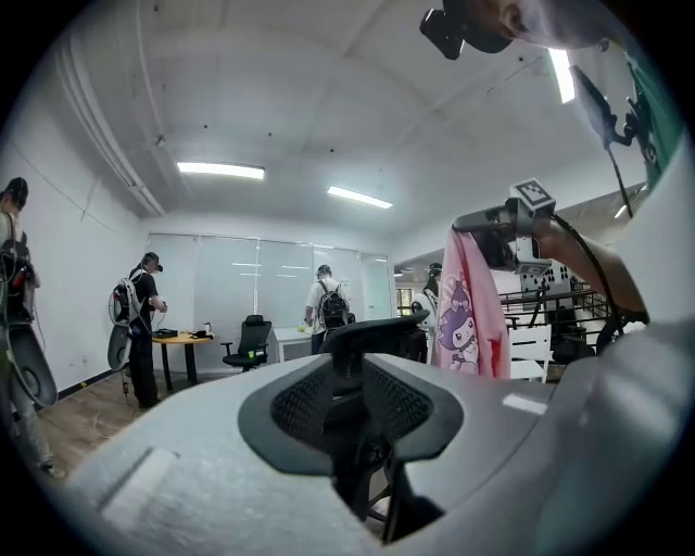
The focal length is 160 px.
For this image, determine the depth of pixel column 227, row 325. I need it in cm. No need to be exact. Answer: 239 cm.
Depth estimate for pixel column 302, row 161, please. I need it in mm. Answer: 2678 mm.
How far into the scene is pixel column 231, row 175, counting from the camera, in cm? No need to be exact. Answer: 251 cm.
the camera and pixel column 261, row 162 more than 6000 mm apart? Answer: No.
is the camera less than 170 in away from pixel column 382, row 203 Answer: Yes.
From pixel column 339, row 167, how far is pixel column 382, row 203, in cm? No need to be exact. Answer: 119 cm.
